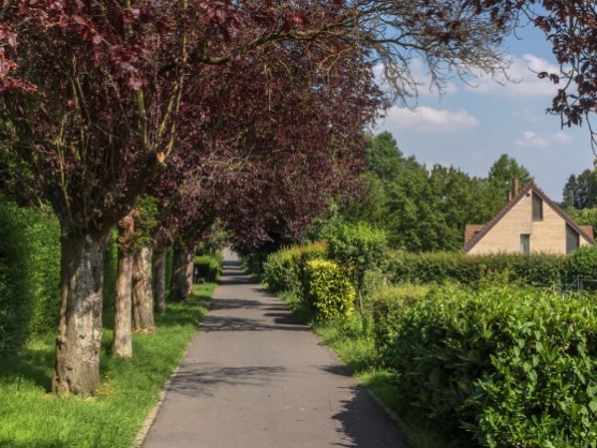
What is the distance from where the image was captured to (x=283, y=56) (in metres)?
11.8

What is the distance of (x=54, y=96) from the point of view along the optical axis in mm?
9499

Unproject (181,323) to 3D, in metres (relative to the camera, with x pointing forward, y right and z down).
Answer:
(20.82, -3.25, 2.76)

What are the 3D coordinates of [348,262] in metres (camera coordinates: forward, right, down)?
(20.12, 1.35, 1.02)

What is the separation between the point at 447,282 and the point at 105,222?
5.03 m

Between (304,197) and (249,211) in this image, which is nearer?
(304,197)

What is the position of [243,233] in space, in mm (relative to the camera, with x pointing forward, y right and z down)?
(30343, -2218, 370)

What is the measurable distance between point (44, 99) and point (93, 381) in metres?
3.62

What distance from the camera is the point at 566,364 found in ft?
18.6

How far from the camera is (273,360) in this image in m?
14.3

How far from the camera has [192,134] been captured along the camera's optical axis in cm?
1241

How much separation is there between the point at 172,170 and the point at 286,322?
33.6 ft

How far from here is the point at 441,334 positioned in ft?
24.9

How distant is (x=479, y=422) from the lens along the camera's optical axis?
599 cm

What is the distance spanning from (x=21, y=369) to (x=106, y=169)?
3.25m

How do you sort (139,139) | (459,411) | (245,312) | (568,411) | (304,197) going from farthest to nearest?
(245,312) > (304,197) > (139,139) > (459,411) > (568,411)

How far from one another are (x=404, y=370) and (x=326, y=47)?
178 inches

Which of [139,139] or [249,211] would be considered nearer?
[139,139]

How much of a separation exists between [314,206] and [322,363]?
788 cm

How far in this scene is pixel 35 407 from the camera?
793 centimetres

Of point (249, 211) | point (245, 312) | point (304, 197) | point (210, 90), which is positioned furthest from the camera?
point (245, 312)

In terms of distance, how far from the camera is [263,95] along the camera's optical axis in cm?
1419
